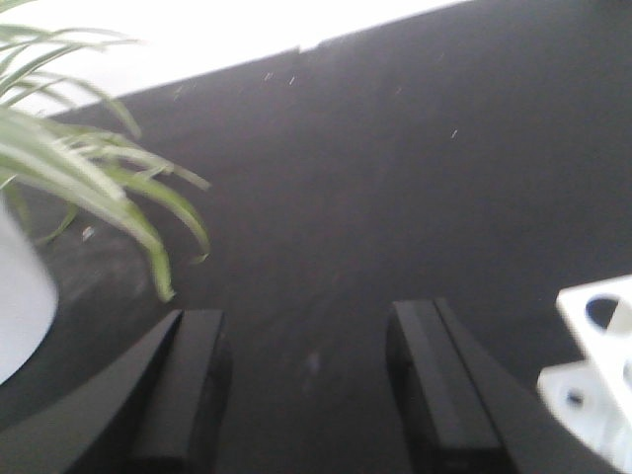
Question: Is the spot at pixel column 416, row 115 nearer to the camera than the spot at pixel column 64, row 426, or the other way round?
Answer: The spot at pixel column 64, row 426

Question: Is the spot at pixel column 284, row 17 nearer to the camera than the spot at pixel column 190, row 265, or the other way round?
Answer: The spot at pixel column 190, row 265

Question: Is the spot at pixel column 559, row 289 nearer to the camera than the spot at pixel column 497, row 50, or the other way round?
Answer: The spot at pixel column 559, row 289

Question: Estimate the camera's range to the spot at pixel column 531, row 234.
Answer: Around 0.396 metres

